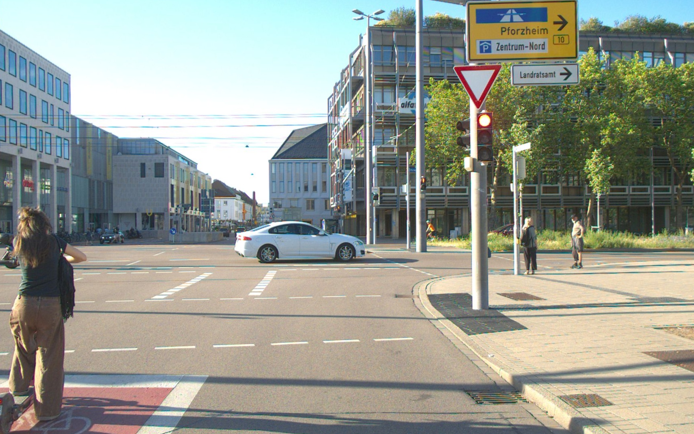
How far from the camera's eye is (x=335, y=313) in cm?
1084

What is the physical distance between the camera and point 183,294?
530 inches

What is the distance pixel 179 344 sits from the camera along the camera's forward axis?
26.4ft

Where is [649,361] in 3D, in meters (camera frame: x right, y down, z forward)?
(3.16, 1.44, 6.77)

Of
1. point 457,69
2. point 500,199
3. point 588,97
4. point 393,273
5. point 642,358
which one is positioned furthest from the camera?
point 500,199

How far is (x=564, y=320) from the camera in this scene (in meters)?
9.55

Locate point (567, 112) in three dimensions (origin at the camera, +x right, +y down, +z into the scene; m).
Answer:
(20.73, -9.39, 61.25)

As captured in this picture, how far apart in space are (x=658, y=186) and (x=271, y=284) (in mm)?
65488

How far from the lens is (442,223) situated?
75.9m

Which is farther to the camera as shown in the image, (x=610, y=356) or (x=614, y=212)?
(x=614, y=212)

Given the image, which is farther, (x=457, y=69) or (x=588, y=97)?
(x=588, y=97)

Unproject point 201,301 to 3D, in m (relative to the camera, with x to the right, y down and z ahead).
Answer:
(-2.76, 1.52, 12.29)

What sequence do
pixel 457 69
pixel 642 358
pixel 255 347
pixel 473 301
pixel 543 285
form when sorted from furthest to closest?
pixel 543 285
pixel 473 301
pixel 457 69
pixel 255 347
pixel 642 358

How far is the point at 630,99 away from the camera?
205ft

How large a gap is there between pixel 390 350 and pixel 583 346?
2297mm

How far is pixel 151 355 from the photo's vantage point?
24.3ft

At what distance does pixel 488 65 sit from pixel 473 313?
4073 mm

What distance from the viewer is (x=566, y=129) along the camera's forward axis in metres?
59.4

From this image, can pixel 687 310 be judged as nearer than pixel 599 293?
Yes

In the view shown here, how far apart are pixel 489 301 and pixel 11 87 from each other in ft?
232

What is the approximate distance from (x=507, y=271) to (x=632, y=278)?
13.6 ft

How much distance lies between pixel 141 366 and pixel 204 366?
0.65m

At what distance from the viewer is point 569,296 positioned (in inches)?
502
